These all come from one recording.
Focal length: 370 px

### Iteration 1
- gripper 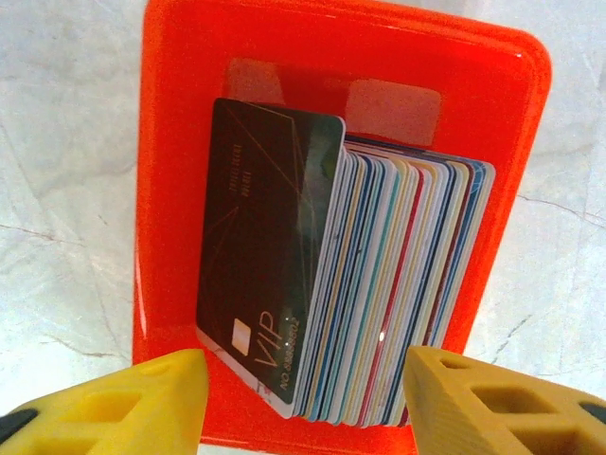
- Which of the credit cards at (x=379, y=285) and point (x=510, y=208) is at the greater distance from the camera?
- point (x=510, y=208)

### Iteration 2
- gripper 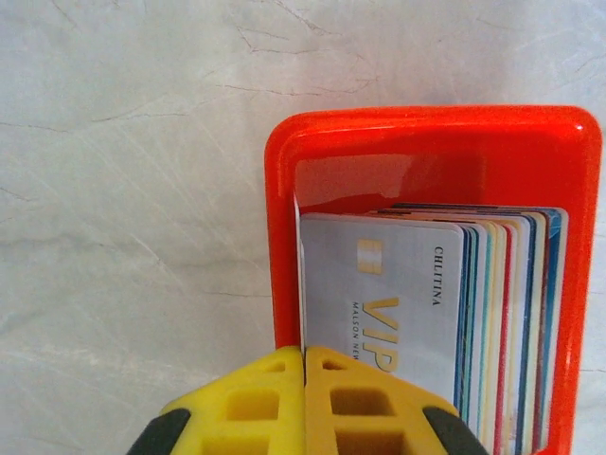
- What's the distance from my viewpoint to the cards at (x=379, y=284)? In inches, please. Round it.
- around 4 inches
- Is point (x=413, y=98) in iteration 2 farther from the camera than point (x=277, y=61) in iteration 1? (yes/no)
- yes
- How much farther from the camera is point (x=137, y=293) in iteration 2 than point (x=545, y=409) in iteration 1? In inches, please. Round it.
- 3 inches
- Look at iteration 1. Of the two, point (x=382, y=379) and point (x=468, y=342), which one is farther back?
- point (x=468, y=342)
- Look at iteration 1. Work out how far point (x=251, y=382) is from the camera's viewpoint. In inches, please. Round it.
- around 5 inches
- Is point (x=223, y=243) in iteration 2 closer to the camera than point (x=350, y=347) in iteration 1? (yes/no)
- no
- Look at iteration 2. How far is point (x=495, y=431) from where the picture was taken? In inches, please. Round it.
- around 4 inches
